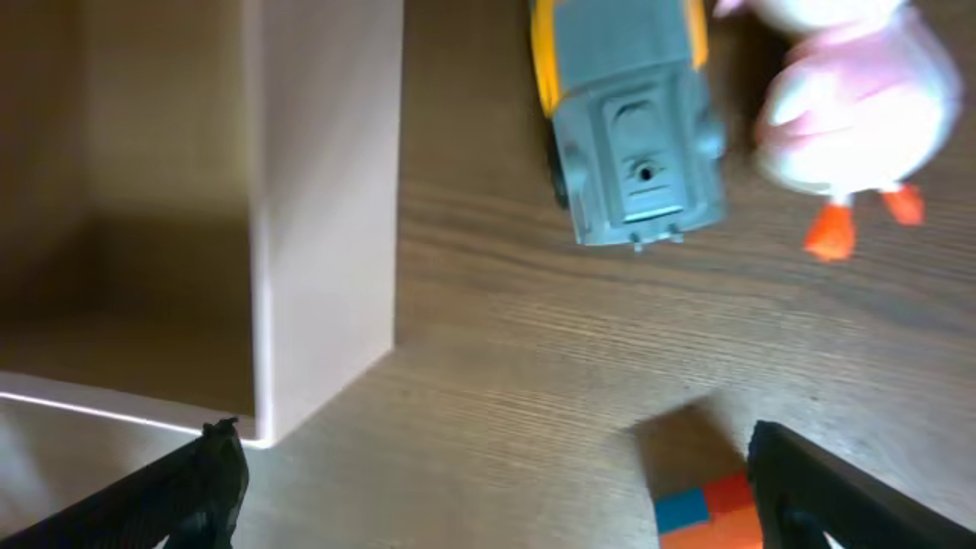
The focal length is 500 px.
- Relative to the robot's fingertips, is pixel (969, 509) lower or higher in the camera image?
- Pixel (969, 509) is lower in the camera image.
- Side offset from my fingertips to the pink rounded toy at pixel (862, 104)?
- Measured left/right from the fingertips, the pink rounded toy at pixel (862, 104) sits 4.7 in to the right.
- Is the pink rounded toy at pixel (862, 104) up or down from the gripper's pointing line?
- To aim directly at the pink rounded toy at pixel (862, 104), the end effector must shift, in its own frame, up.
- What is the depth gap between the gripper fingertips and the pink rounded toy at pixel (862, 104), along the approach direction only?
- Along the gripper's pointing direction, the pink rounded toy at pixel (862, 104) lies ahead of the fingertips by 3.6 in.
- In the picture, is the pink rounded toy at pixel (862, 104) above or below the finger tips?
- The pink rounded toy at pixel (862, 104) appears above the finger tips in the picture.
